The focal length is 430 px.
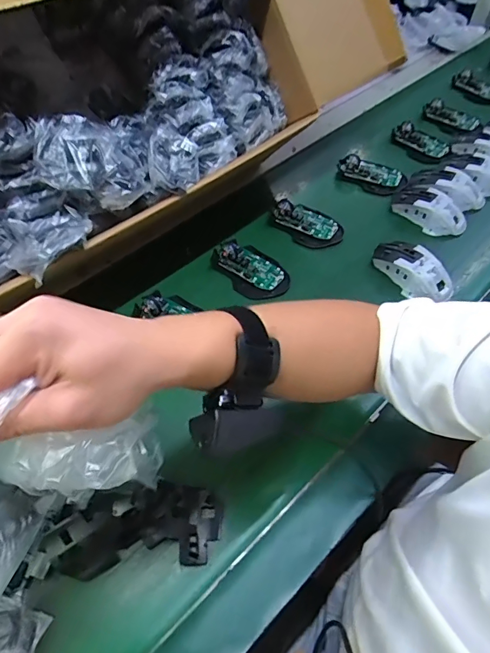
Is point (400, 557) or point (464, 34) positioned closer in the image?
point (400, 557)

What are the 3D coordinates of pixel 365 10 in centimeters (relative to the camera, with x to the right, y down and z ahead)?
(17.5, -46.0, 62.0)

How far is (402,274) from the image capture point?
56.1cm

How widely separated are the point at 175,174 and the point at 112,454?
35.4cm

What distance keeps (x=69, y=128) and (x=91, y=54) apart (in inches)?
5.77

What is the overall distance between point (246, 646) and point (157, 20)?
63.4 centimetres

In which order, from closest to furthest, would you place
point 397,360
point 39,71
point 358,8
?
point 397,360
point 39,71
point 358,8

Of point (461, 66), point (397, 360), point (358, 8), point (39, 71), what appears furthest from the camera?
point (461, 66)

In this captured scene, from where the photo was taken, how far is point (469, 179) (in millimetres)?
653

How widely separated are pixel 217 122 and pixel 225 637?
0.56m

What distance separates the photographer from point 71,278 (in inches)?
23.53

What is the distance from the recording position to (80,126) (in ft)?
1.48

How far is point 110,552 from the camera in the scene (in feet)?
1.28

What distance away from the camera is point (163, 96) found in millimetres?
512

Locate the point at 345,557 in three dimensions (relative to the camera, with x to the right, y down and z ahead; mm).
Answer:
(117, 270, 497)

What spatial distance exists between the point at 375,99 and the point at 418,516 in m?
0.75

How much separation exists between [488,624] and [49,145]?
535 mm

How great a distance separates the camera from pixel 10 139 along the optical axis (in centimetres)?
40.7

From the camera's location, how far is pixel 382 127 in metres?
0.84

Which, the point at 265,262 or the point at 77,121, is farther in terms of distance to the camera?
the point at 265,262

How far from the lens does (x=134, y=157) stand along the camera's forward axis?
1.598 feet

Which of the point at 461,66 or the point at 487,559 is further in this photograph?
the point at 461,66

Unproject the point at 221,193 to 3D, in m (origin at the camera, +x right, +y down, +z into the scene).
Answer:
(-0.038, -0.214, 0.683)
